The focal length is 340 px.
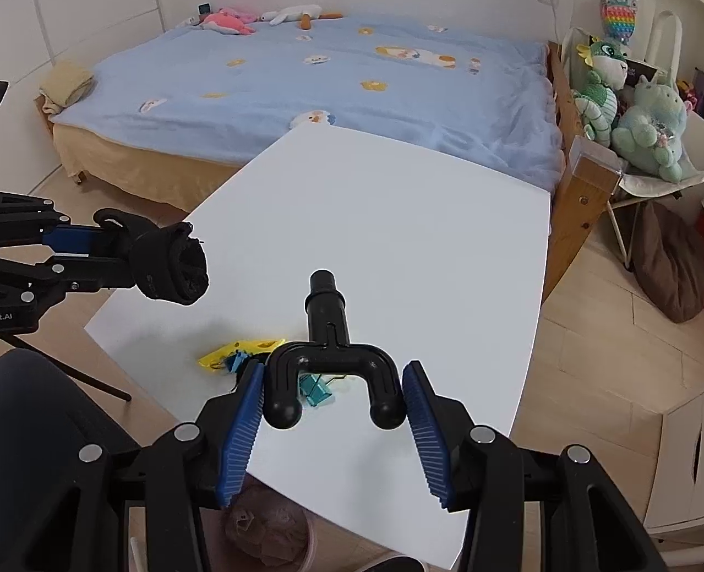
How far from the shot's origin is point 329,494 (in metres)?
0.174

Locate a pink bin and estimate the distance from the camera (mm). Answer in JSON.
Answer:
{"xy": [266, 539], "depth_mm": 458}

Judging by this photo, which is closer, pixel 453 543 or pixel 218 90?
pixel 453 543

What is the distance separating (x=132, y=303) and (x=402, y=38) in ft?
4.210

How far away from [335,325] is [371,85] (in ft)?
2.530

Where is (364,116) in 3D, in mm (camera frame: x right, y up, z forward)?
(25, 292, 537)

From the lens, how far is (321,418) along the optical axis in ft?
0.667

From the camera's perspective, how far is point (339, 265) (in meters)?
0.278

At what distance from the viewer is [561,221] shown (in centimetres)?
37.5

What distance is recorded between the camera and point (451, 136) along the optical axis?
1.550 feet

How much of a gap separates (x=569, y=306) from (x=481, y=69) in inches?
29.75

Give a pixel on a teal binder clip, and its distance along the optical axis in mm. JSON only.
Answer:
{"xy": [317, 388], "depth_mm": 206}

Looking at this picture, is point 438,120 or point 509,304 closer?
point 509,304

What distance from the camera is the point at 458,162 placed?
37.2cm

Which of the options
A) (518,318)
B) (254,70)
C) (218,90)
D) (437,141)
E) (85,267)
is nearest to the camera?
(85,267)

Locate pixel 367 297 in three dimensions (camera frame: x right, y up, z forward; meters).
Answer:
(0.012, -0.008, 0.260)

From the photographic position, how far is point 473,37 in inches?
39.20

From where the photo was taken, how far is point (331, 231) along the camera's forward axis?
30.2 centimetres

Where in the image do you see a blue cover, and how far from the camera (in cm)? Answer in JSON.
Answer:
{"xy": [333, 79], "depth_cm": 74.7}

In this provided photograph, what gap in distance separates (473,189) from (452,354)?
0.199 metres

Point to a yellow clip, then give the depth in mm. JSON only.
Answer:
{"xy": [233, 349], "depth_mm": 217}
